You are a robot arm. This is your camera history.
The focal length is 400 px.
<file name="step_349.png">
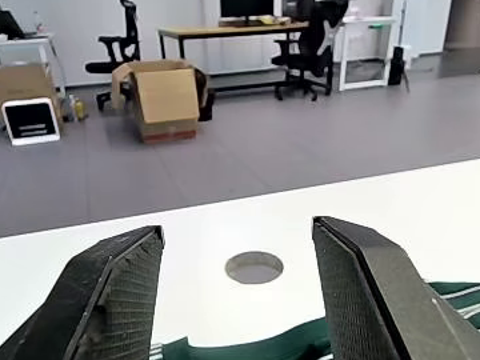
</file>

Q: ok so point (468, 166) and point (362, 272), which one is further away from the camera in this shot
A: point (468, 166)
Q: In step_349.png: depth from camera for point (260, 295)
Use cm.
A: 34 centimeters
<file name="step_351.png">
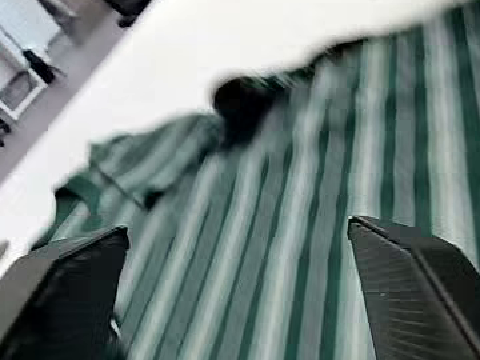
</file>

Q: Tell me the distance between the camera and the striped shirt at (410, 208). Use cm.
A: 21 centimeters
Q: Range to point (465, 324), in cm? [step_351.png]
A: 6 centimeters
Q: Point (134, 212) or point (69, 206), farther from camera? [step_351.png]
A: point (69, 206)
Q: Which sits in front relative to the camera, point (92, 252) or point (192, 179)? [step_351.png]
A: point (92, 252)
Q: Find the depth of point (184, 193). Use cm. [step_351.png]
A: 32 centimeters
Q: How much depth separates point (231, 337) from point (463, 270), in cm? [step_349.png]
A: 7 centimeters
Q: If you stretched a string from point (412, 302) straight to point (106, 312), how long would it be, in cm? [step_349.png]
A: 5 centimeters
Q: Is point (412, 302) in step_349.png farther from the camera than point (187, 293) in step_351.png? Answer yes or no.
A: no
